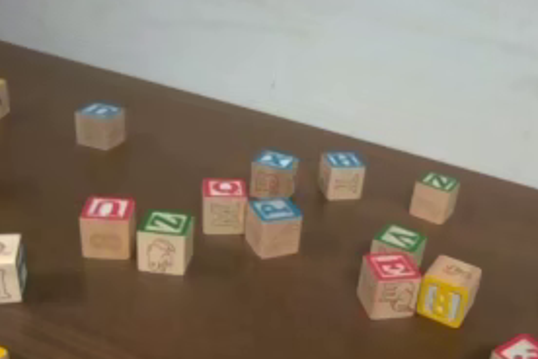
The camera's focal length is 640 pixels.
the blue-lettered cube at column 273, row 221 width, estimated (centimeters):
3.8
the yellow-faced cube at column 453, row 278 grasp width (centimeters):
3.1
